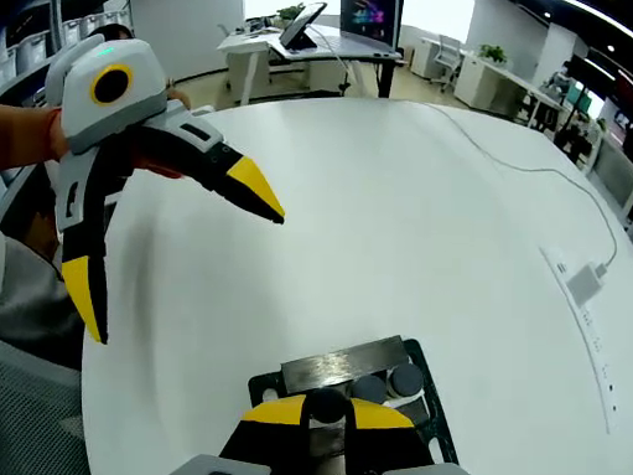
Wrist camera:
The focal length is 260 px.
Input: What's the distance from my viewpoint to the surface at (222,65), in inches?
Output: 126.0
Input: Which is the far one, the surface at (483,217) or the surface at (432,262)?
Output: surface at (483,217)
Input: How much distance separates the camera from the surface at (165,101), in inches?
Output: 5.8
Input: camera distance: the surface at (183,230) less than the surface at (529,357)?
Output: Nope
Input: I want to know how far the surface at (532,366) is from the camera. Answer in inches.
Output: 6.7
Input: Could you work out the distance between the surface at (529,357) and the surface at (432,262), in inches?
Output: 5.8
